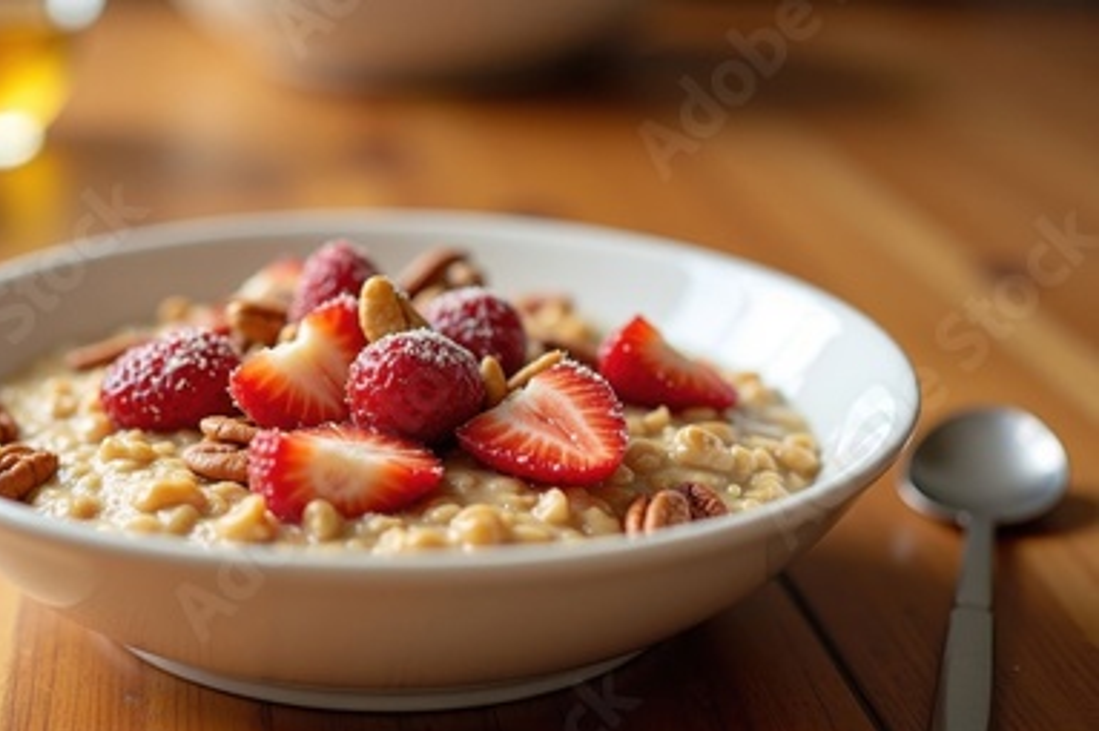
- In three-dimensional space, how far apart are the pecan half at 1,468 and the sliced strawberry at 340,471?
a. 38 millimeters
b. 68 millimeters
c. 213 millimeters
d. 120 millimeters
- b. 68 millimeters
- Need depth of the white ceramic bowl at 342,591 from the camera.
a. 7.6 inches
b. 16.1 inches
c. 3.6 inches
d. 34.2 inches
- b. 16.1 inches
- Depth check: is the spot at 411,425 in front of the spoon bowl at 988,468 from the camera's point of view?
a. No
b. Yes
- b. Yes
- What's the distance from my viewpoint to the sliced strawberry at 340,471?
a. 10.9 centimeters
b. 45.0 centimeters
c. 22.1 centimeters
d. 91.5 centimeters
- b. 45.0 centimeters
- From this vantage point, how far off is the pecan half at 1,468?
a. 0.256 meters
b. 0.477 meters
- b. 0.477 meters
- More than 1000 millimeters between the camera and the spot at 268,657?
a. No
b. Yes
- a. No
